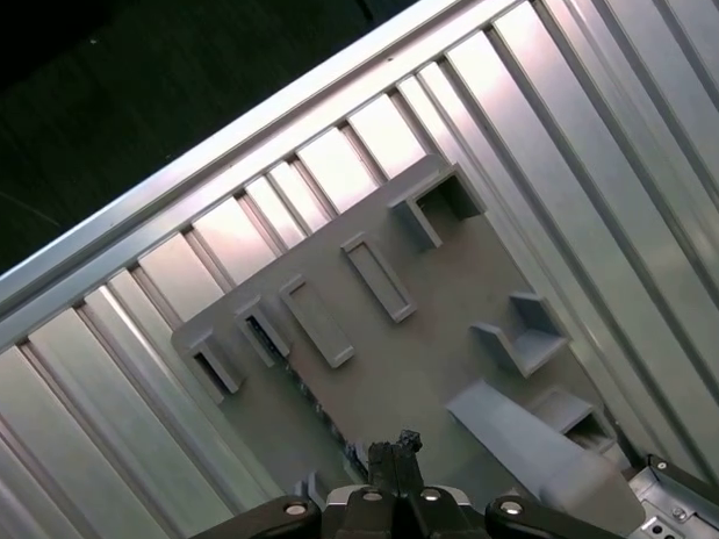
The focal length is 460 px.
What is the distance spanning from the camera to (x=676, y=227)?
0.325m

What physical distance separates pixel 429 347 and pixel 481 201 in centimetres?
10.0

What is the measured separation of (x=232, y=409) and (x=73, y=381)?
3.88 inches

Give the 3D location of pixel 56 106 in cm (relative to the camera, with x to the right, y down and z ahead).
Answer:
(-68.6, -37.0, 103.6)

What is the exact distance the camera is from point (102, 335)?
283mm

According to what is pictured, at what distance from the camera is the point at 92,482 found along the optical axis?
0.925 feet

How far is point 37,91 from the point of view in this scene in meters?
1.031

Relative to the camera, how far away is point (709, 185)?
32.8cm

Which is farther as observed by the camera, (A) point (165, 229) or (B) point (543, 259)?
(B) point (543, 259)

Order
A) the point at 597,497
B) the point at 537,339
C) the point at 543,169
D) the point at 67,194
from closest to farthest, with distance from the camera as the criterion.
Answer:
the point at 597,497 → the point at 537,339 → the point at 543,169 → the point at 67,194

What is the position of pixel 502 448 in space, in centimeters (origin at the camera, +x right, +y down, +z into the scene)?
(7.1, 9.0, 22.8)

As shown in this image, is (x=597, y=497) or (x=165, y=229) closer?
(x=597, y=497)

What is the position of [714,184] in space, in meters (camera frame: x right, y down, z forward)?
(0.257, -0.062, 0.328)

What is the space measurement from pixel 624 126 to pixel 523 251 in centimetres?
11.6

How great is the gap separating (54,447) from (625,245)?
397mm

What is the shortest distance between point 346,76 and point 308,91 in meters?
0.027

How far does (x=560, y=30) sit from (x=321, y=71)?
0.168m

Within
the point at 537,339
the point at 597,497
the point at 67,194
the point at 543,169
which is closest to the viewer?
the point at 597,497

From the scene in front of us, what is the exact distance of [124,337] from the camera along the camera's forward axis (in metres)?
0.284

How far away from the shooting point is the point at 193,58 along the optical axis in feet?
3.513

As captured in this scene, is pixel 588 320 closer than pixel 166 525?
No

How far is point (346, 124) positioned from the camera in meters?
0.300

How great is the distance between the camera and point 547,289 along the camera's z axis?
314 millimetres
